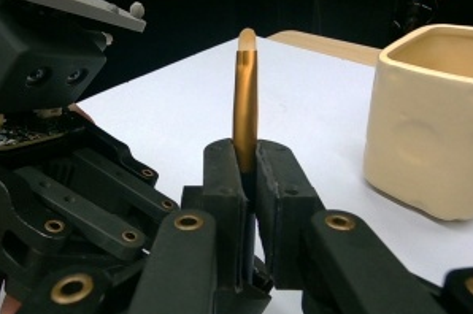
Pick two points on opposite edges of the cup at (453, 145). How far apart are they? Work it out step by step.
True span ≈ 13.5 cm
Edges: (444, 219), (469, 28)
Span in the image = √((469 - 444)² + (219 - 28)²) = 193 px
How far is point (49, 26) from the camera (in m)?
0.098
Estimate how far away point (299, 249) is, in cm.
8.2
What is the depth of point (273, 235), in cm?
8.3
